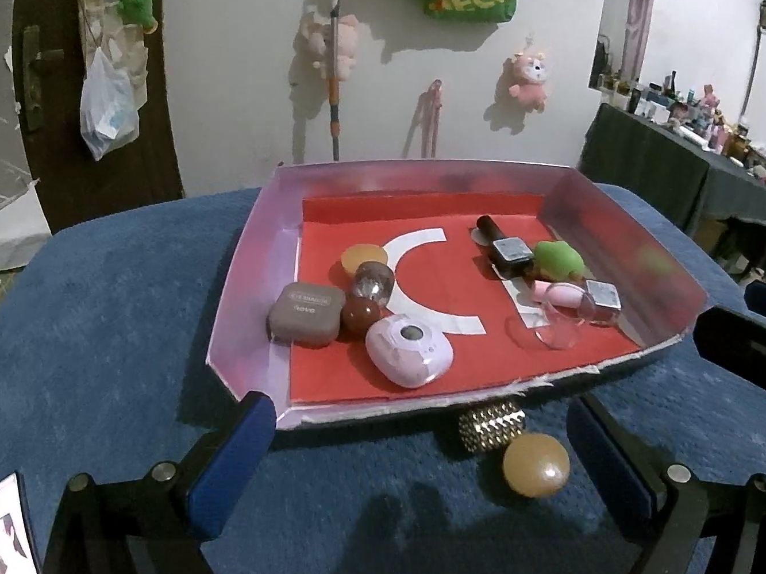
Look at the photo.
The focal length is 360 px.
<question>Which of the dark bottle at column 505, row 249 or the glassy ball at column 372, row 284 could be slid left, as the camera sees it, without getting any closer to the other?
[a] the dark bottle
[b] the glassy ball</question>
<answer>b</answer>
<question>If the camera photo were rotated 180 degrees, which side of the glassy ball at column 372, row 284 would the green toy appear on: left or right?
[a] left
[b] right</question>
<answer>a</answer>
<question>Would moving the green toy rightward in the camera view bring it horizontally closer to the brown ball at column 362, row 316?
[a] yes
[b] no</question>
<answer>b</answer>
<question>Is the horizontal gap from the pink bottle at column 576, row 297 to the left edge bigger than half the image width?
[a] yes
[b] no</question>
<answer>a</answer>
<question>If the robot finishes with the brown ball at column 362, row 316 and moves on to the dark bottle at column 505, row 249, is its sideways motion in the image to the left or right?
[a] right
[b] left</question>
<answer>a</answer>
